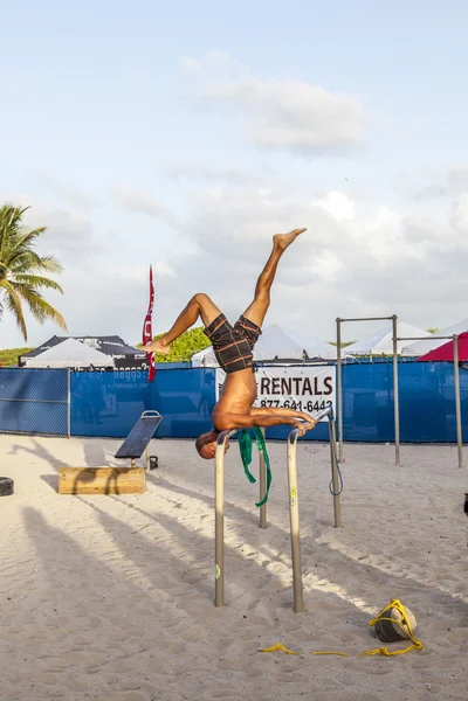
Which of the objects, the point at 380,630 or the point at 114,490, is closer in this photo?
the point at 380,630

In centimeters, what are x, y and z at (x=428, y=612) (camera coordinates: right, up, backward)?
(149, -201, -516)

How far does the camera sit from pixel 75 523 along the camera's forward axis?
26.9ft

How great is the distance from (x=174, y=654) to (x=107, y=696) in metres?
0.69

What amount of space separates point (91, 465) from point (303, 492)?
16.1 feet

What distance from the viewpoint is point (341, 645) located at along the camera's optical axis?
4.62m

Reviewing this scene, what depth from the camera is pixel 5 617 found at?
5.17 meters

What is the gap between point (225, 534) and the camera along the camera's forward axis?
7.52m

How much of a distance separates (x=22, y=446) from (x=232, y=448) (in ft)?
16.7

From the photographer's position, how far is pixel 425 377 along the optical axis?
589 inches

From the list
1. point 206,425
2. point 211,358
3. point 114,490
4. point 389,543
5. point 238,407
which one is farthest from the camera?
point 211,358

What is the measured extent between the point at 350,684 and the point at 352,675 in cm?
13

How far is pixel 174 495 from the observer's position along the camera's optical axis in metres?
9.79

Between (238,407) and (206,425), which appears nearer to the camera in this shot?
(238,407)

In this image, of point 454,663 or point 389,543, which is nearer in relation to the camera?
point 454,663

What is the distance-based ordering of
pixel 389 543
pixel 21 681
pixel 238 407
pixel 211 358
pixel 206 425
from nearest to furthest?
pixel 21 681
pixel 238 407
pixel 389 543
pixel 206 425
pixel 211 358

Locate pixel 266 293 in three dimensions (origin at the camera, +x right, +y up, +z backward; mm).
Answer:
(236, 416, -4945)

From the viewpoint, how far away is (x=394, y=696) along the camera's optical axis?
12.5 feet

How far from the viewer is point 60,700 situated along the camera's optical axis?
386 centimetres

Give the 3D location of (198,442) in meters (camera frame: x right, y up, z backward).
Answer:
(-0.28, -0.73, -5.35)

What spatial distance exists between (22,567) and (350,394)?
10.0 metres

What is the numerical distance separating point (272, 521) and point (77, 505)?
285cm

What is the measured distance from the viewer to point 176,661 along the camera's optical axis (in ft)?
14.4
